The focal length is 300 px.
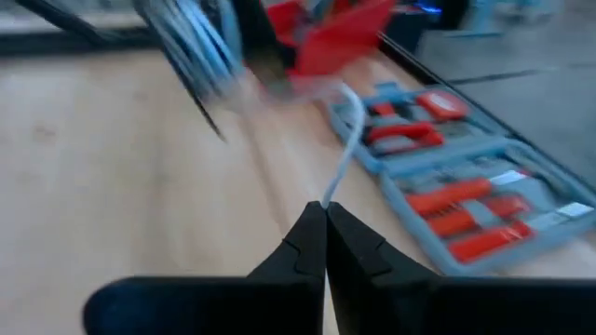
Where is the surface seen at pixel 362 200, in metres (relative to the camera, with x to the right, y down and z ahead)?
(0.067, 0.034, 0.307)

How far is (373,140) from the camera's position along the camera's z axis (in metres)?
0.354

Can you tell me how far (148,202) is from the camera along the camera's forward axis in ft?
0.941

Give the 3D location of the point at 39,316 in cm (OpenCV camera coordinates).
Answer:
(-17.9, 10.5, 21.0)

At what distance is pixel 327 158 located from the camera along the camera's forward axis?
348 mm

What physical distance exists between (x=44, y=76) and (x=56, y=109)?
0.094 meters

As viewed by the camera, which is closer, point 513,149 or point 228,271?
point 228,271

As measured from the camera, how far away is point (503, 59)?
8.102 ft

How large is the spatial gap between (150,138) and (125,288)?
0.353 m

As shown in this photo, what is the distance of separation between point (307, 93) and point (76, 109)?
11.88 inches

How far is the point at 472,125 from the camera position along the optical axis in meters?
0.386

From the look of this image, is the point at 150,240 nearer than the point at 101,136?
Yes

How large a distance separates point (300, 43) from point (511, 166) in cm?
29.0

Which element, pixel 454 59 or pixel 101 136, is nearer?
pixel 101 136

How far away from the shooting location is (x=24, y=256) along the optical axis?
24.0cm

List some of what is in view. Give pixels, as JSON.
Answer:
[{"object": "white cord", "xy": [337, 176]}]

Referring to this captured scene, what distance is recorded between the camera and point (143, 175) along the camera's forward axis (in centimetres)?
31.0

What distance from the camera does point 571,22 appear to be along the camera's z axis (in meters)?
3.244
